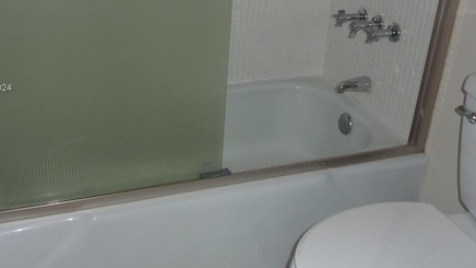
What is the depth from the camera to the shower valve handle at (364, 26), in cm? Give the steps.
Edges: (349, 32), (383, 21)
Real size across the line of sight ~ 14.0 cm
Size in pixels = sqrt((383 - 349)**2 + (32 - 21)**2) = 36 px
Focal length ~ 530 px
Depth = focal length * real size / size in pixels = 530 * 14.0 / 36 = 206.1 cm
